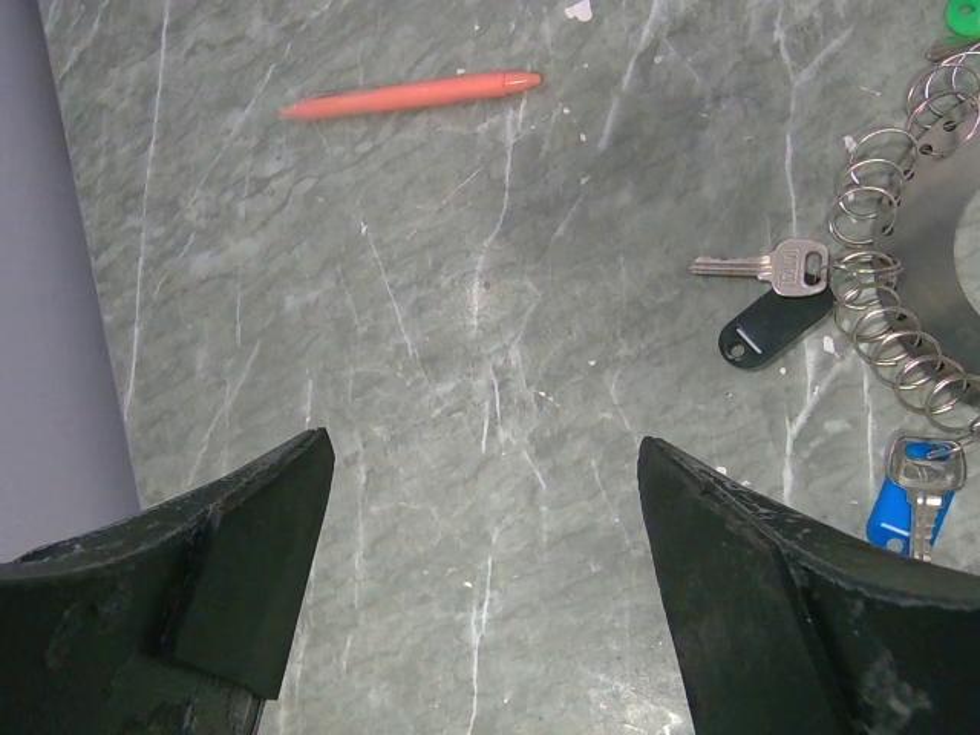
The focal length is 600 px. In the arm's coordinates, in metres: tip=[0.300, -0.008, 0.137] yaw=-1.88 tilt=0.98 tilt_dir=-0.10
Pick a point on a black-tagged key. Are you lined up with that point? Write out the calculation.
Black-tagged key: at (774, 322)
Going straight down, the gripper lands at: (581, 435)
Gap right in the picture ≈ 0.081 m
Gap up in the picture ≈ 0.047 m
Picture right, in the arm's axes = (cos(yaw), sin(yaw)) = (cos(-1.88), sin(-1.88)) = (-0.304, -0.953)
Picture up, in the arm's axes = (-sin(yaw), cos(yaw)) = (0.953, -0.304)
Move = gap right × picture right + gap up × picture up = 0.081 × (-0.304, -0.953) + 0.047 × (0.953, -0.304) = (0.020, -0.091) m
Target = tip + move = (0.300, -0.008) + (0.020, -0.091) = (0.320, -0.099) m
Length of the move = √(0.020² + (-0.091)²) = 0.093 m
Lined up (within 0.02 m)? 0.093 ≥ 0.02, so no
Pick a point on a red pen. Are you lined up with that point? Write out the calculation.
Red pen: at (464, 88)
Going straight down, the gripper lands at: (581, 435)
Gap right in the picture ≈ -0.052 m
Gap up in the picture ≈ 0.167 m
Picture right, in the arm's axes = (cos(yaw), sin(yaw)) = (cos(-1.88), sin(-1.88)) = (-0.304, -0.953)
Picture up, in the arm's axes = (-sin(yaw), cos(yaw)) = (0.953, -0.304)
Move = gap right × picture right + gap up × picture up = -0.052 × (-0.304, -0.953) + 0.167 × (0.953, -0.304) = (0.175, -0.001) m
Target = tip + move = (0.300, -0.008) + (0.175, -0.001) = (0.475, -0.009) m
Length of the move = √(0.175² + (-0.001)²) = 0.175 m
Lined up (within 0.02 m)? 0.175 ≥ 0.02, so no
